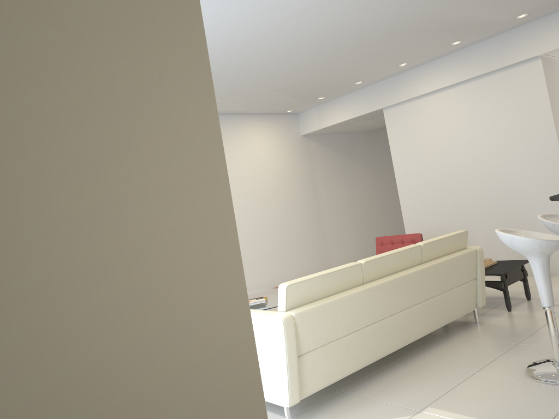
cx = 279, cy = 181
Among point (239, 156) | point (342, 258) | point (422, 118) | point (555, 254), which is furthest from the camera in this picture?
point (342, 258)

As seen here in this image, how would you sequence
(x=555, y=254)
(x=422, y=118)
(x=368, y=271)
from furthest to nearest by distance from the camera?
(x=422, y=118)
(x=555, y=254)
(x=368, y=271)

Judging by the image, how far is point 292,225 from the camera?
8.87 metres

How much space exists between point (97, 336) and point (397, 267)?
3375 mm

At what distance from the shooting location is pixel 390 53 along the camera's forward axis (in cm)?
634

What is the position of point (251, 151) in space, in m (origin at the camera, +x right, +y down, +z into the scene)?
(-0.50, -0.51, 8.53)

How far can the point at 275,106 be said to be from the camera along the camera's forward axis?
8361 mm

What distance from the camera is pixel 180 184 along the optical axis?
3.40 feet

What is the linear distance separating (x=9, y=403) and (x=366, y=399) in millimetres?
3052

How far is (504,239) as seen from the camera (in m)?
3.33

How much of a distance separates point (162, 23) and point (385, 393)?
318cm

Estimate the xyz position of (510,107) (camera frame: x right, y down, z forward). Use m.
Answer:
(3.04, -0.97, 6.36)

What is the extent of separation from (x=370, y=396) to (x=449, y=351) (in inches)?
40.3

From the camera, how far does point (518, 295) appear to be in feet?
18.1

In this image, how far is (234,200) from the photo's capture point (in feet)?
26.7

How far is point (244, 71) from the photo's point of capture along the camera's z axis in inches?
239

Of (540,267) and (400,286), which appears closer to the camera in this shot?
(540,267)

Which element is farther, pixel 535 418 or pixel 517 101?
pixel 517 101

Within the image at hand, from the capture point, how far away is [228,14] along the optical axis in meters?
4.28

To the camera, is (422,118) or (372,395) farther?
(422,118)

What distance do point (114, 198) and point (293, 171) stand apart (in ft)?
26.8

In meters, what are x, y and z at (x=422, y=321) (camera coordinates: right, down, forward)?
(1.20, 1.18, 4.07)

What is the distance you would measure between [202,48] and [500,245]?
6493mm
